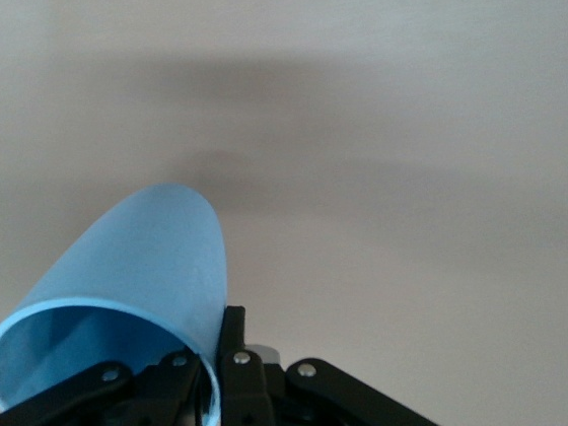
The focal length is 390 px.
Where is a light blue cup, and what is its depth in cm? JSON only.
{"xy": [134, 293], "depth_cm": 11.5}
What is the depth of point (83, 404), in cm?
9.8
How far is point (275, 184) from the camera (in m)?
0.327
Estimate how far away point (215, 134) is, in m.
0.321
